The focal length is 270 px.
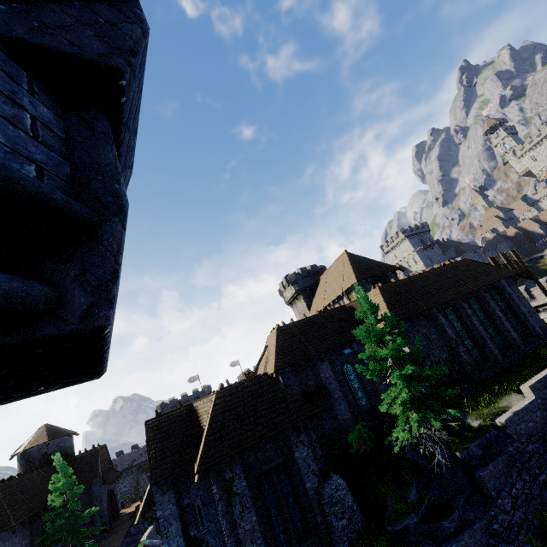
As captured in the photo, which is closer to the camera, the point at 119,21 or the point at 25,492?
the point at 119,21

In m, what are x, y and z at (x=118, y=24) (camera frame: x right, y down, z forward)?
(-0.95, -1.53, 1.68)

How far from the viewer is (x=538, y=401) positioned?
15133mm

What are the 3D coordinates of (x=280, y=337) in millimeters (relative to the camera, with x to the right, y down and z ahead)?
(582, 5104, 21922)

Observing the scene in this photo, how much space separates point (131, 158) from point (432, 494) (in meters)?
17.5

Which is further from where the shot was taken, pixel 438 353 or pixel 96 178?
pixel 438 353

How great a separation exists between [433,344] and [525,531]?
10600mm

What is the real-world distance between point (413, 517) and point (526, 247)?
92.8 m

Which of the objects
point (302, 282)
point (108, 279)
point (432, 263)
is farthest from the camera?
point (432, 263)

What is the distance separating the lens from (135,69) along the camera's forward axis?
173cm

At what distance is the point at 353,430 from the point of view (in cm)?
1841

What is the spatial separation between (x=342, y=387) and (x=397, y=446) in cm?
706

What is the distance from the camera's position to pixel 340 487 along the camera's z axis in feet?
47.9

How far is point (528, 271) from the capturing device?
3023cm

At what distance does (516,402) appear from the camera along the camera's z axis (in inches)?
620

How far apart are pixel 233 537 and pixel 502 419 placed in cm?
1475

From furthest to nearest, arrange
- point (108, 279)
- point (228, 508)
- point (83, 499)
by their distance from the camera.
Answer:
point (83, 499)
point (228, 508)
point (108, 279)

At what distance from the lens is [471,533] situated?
1140cm

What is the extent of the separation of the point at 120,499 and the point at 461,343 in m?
67.3

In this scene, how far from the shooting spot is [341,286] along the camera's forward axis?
117 ft

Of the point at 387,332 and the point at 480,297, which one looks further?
the point at 480,297

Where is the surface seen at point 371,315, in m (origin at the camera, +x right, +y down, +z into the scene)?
(5.49, 2.37, 15.34)

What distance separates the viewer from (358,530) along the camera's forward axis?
1373 centimetres
